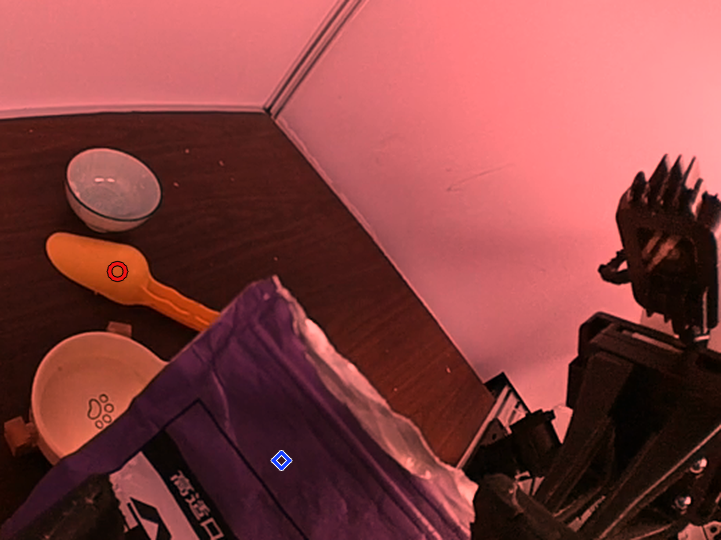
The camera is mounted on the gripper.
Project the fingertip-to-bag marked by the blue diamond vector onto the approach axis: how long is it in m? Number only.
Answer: 0.025
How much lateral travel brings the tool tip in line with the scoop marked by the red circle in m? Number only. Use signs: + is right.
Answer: -0.181
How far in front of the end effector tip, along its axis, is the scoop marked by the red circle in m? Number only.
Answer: 0.337
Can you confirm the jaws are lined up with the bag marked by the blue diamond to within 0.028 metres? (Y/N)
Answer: Y
